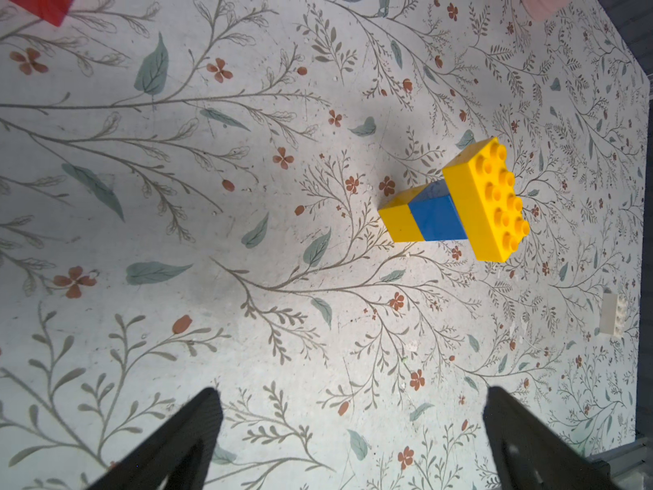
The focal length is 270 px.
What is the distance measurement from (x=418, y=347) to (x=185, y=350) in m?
0.19

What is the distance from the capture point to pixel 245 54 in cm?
19.0

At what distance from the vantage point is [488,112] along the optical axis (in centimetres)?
30.0

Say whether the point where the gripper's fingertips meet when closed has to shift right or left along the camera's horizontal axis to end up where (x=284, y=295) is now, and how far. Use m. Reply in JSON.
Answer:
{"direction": "left", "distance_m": 0.037}

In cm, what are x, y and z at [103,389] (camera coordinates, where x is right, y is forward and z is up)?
(-11.8, 15.7, -7.2)

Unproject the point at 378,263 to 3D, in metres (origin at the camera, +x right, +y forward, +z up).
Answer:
(0.045, 0.233, -0.015)

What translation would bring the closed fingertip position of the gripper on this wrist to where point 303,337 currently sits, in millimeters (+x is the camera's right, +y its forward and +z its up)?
(-24, 109, -13)

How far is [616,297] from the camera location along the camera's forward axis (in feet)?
1.34

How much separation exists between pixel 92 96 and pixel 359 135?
0.550 feet

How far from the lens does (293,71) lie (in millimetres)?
204

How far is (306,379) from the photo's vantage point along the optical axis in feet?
0.67

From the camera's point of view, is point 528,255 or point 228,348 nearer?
point 228,348

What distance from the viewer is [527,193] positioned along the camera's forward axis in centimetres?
33.2

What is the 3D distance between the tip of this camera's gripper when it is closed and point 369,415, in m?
0.16

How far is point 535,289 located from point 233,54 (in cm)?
40.6

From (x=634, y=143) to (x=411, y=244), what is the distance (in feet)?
2.05

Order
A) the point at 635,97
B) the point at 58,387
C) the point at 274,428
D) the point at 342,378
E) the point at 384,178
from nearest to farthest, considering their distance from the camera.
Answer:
the point at 58,387 → the point at 274,428 → the point at 342,378 → the point at 384,178 → the point at 635,97

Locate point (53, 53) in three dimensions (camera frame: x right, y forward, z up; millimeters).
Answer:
(-137, 152, 91)

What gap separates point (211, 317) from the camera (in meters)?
0.18

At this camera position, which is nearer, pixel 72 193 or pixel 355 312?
pixel 72 193

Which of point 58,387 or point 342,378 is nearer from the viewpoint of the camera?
point 58,387

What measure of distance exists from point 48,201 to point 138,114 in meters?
0.06

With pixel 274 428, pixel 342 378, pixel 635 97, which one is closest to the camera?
pixel 274 428

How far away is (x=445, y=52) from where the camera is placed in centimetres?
27.2

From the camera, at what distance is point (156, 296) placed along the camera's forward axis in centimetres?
16.7

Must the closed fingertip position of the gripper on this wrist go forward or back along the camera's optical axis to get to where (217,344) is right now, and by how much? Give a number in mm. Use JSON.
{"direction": "forward", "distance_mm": 85}

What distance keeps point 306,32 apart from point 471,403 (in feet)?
1.18
